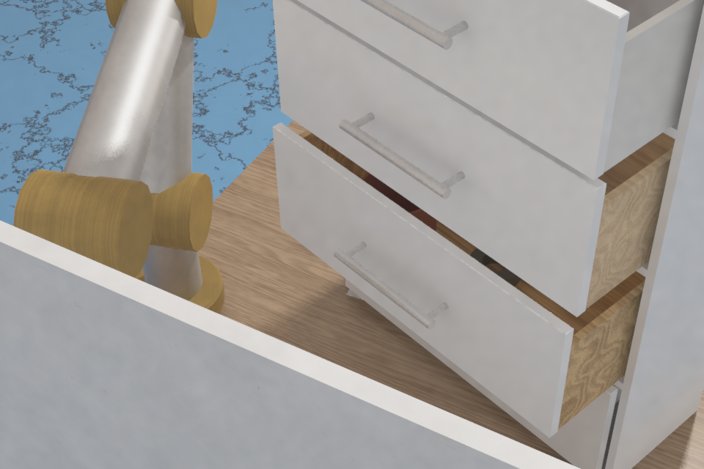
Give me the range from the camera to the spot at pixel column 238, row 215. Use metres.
1.72
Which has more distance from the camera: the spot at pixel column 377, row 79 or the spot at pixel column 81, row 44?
spot at pixel column 81, row 44
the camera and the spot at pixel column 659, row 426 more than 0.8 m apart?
yes
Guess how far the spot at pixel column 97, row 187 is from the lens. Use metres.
1.13
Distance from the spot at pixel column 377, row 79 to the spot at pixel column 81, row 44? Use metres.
2.56
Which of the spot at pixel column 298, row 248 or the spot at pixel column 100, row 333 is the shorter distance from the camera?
spot at pixel column 100, row 333
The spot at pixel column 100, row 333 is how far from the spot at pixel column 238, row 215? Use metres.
0.74
